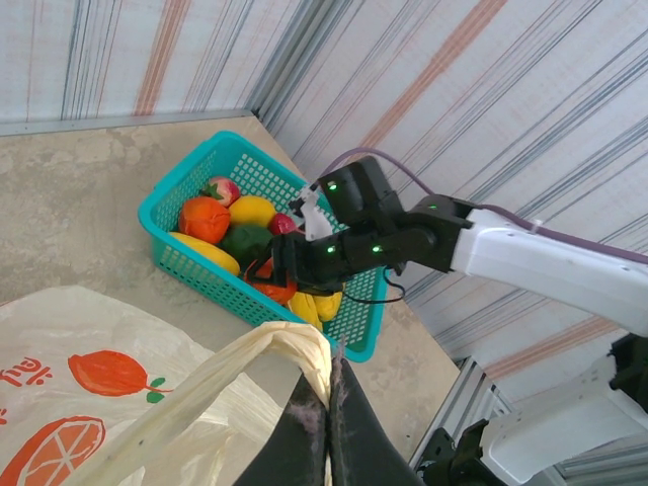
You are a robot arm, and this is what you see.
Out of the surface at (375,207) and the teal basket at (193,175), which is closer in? The surface at (375,207).
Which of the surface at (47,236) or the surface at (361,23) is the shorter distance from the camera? The surface at (47,236).
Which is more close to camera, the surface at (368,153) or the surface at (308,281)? The surface at (308,281).
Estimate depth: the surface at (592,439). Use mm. Approx. 393 millimeters.
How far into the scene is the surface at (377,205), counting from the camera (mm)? Approx. 434 millimeters.
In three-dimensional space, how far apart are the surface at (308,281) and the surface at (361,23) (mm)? Approx. 549 millimeters.
